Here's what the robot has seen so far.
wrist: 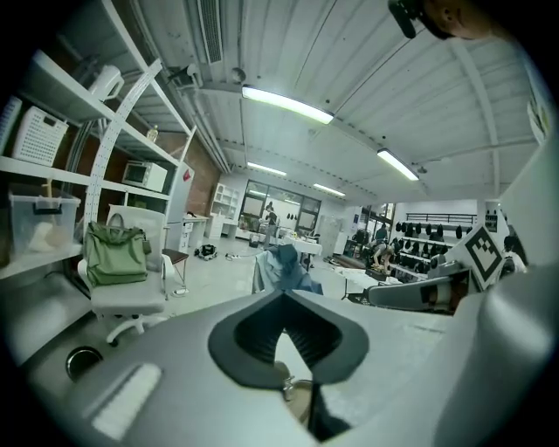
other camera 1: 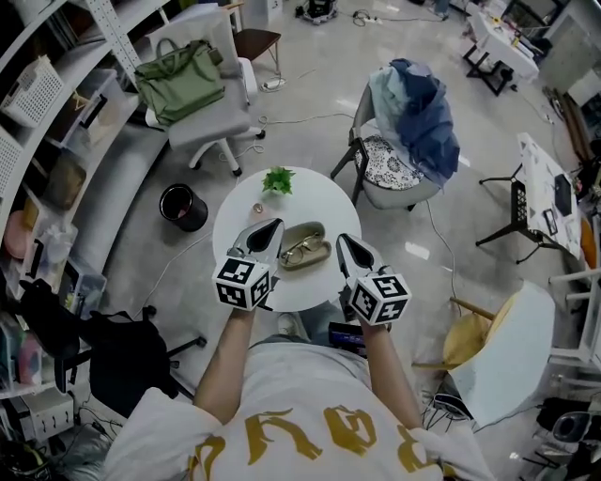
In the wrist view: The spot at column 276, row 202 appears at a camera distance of 4.32 metres.
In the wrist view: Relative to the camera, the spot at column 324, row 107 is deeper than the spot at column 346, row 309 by 1.49 metres.
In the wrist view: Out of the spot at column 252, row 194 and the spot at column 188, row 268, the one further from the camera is the spot at column 252, row 194.
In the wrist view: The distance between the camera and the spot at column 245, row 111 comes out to 1.94 metres.
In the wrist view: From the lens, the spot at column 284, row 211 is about 4.35 metres away.
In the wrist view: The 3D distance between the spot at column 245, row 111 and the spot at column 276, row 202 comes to 2.77 metres.
